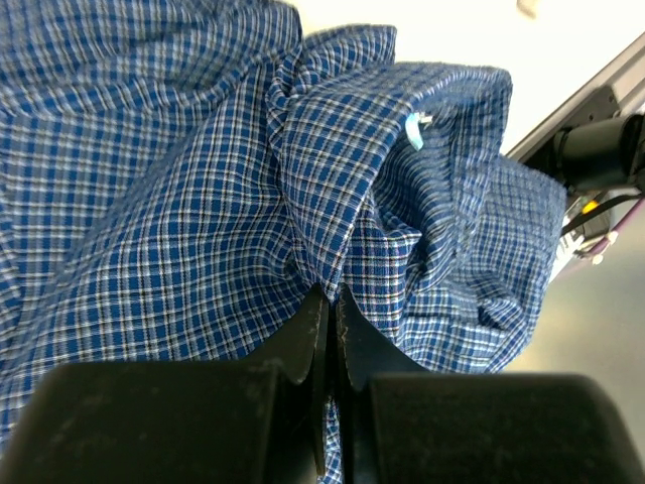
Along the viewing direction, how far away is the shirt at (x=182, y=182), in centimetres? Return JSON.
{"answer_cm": 17.4}
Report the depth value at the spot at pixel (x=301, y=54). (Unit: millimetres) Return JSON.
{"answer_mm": 188}
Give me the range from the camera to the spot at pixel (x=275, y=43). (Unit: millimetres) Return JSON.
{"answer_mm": 206}
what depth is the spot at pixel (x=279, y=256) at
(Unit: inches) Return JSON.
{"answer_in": 7.4}
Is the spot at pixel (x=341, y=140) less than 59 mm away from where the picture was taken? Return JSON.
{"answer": false}
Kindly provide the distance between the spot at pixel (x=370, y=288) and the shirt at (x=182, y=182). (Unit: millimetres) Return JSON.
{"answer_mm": 94}
